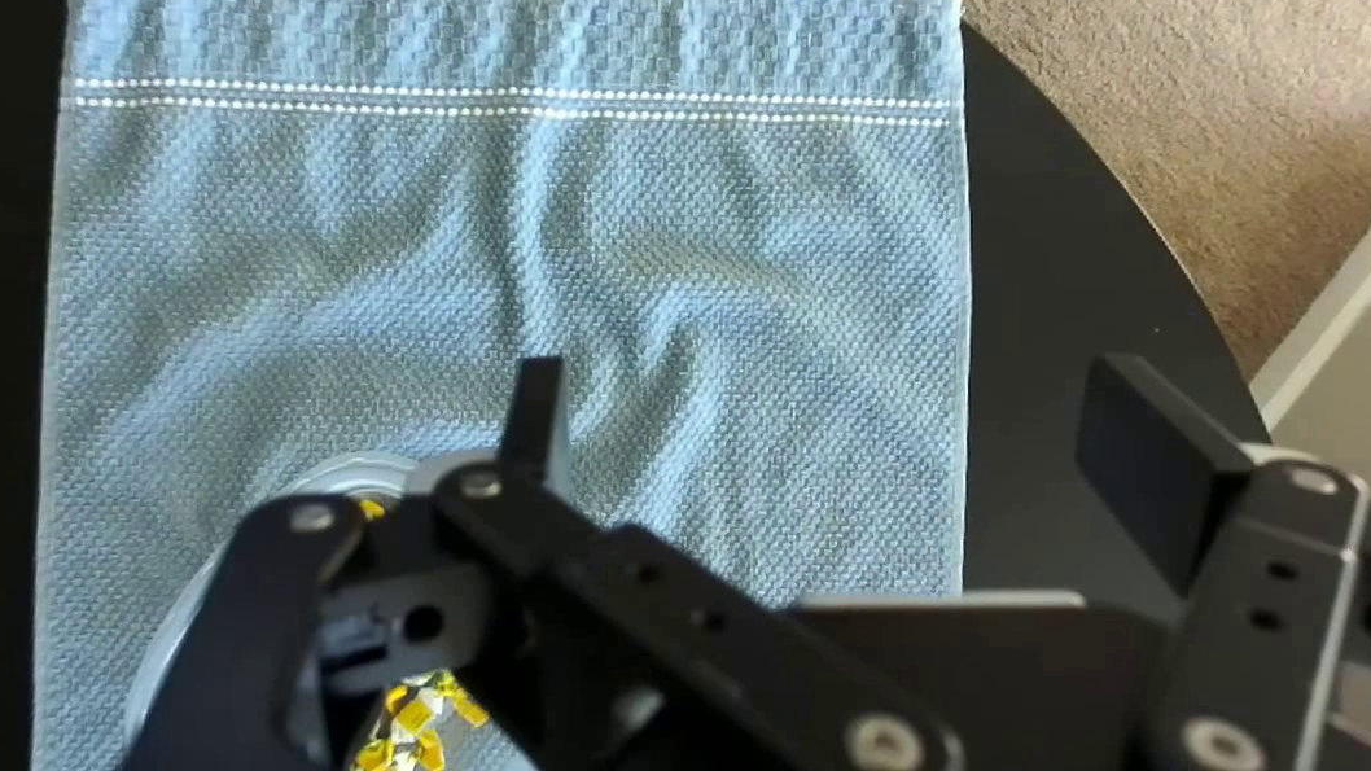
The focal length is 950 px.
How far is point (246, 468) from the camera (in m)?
0.415
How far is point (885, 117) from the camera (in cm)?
43.2
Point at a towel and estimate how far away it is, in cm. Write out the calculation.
Pixel: (421, 172)
Edges: (45, 361), (966, 390)
Span in pixels = sqrt((966 - 45)^2 + (390 - 361)^2) = 921 px
True span ≈ 40.9 cm
Distance = focal length * true span / span in pixels = 950 * 40.9 / 921 = 42.2 cm
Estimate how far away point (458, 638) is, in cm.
11.6
